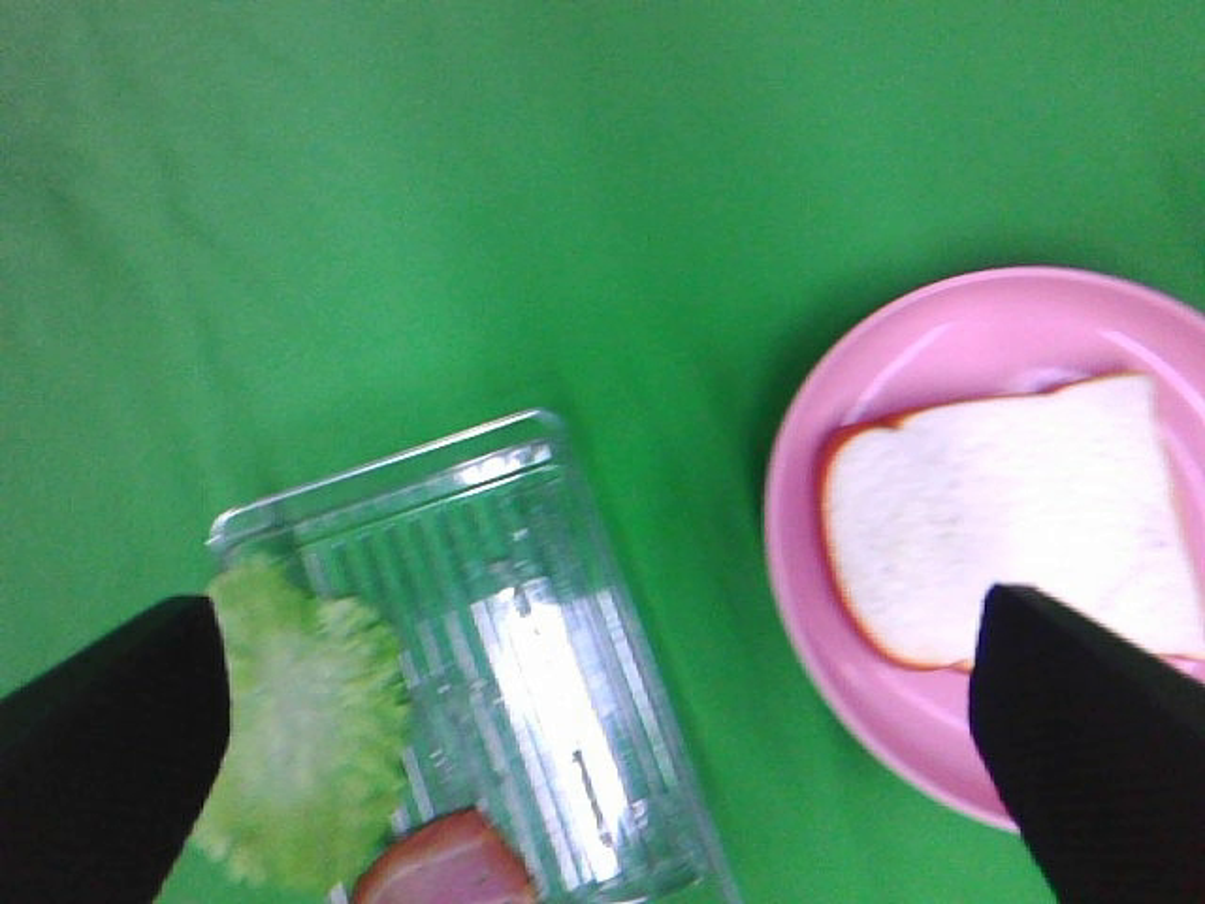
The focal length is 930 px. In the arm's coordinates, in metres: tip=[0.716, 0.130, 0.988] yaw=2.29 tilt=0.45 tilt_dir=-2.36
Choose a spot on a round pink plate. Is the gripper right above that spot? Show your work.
Round pink plate: pixel (1019, 328)
Where the gripper would land: (604, 543)
Offset right in the image ≈ 0.161 m
Offset up in the image ≈ 0.086 m
Image right, in the arm's axes = (cos(yaw), sin(yaw)) = (cos(2.29), sin(2.29)) = (-0.659, 0.752)
Image up, in the arm's axes = (-sin(yaw), cos(yaw)) = (-0.752, -0.659)
Move = offset right × image right + offset up × image up = 0.161 × (-0.659, 0.752) + 0.086 × (-0.752, -0.659) = (-0.171, 0.064) m
Target = tip + move = (0.716, 0.130) + (-0.171, 0.064) = (0.545, 0.194) m
Length of the move = √((-0.171)² + 0.064²) = 0.183 m
Lined up (within 0.02 m)? 0.183 ≥ 0.02, so no
